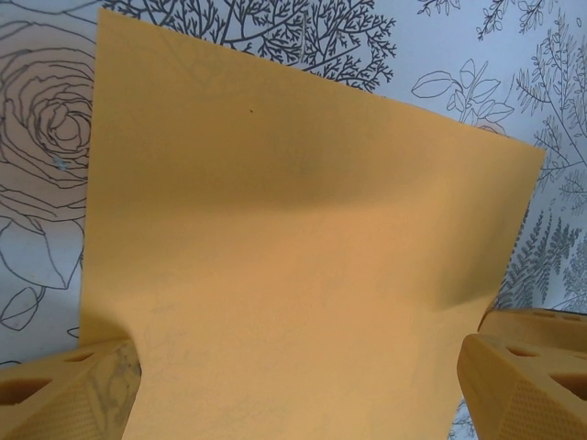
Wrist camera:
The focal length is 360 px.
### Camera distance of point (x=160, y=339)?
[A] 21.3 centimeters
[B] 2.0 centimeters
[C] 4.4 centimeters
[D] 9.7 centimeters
[D] 9.7 centimeters

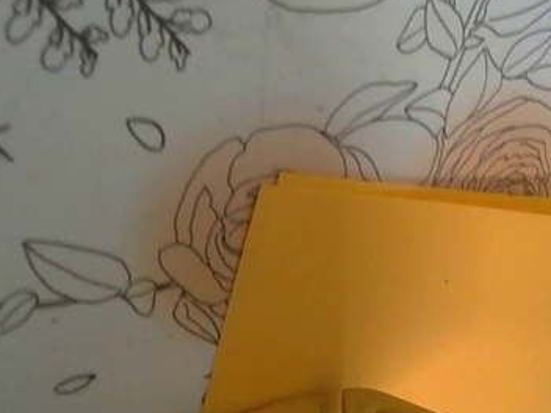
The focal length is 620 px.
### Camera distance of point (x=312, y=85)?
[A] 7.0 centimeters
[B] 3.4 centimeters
[A] 7.0 centimeters

